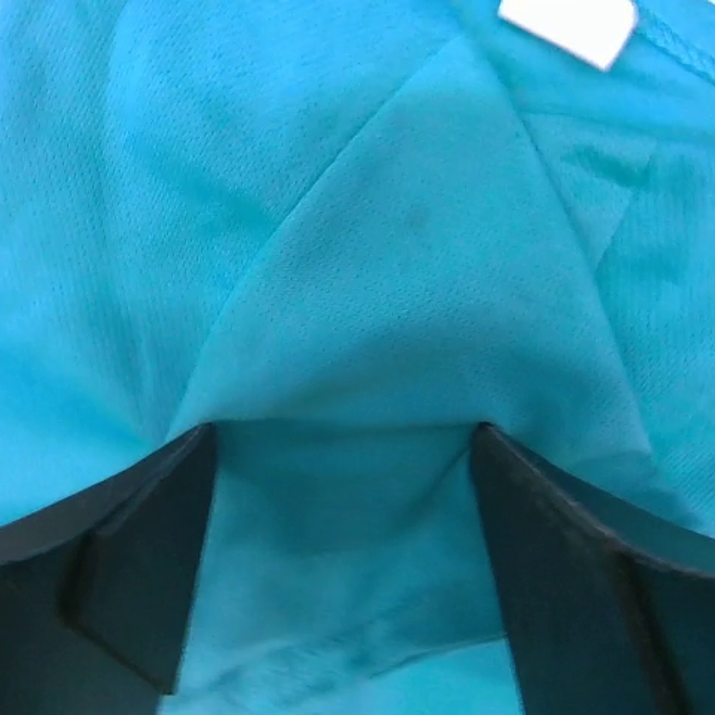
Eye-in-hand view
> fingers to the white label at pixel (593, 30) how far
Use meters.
Approximately 0.106 m
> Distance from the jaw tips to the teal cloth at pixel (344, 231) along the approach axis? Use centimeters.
Approximately 2.5 cm
